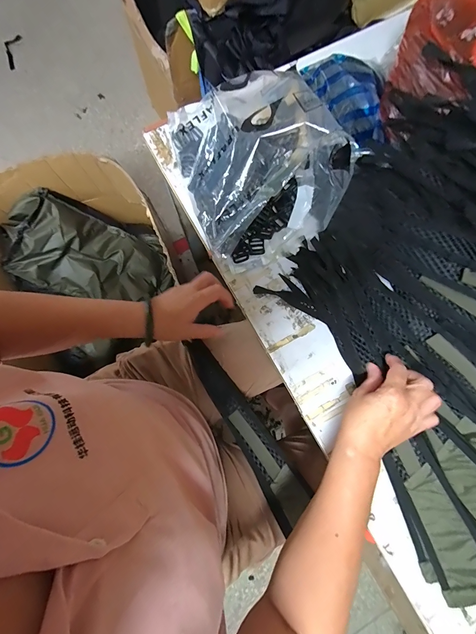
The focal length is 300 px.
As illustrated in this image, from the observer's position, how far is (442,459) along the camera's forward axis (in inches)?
16.73

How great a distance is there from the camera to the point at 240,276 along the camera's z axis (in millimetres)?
489

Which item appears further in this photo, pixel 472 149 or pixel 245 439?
pixel 245 439

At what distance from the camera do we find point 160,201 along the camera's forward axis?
4.140ft

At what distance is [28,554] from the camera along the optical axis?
158 mm

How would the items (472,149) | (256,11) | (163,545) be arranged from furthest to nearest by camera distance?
(256,11)
(472,149)
(163,545)

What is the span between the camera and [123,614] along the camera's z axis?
0.19 m

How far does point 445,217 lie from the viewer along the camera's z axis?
40.5 cm

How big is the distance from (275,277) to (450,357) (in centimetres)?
28.3

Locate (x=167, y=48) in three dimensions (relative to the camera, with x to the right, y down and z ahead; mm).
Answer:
(-195, -750, 822)

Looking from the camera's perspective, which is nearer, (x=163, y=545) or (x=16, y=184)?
(x=163, y=545)

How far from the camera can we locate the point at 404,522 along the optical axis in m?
0.42

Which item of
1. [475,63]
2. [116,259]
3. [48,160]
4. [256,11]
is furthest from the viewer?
[116,259]

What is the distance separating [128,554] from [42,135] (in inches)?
67.89

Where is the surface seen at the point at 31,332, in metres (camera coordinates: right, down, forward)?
(-0.241, 0.017, 0.352)

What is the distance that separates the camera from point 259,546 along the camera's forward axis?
0.49 meters

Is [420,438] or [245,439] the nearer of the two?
[420,438]

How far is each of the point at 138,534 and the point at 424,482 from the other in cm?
38.8

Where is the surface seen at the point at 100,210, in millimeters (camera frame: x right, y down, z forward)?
(-475, -369, 1031)

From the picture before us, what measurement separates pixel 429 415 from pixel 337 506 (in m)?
0.16

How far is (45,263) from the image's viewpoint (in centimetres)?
88.4

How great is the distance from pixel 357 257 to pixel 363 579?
1.15m

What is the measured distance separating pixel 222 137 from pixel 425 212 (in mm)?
312
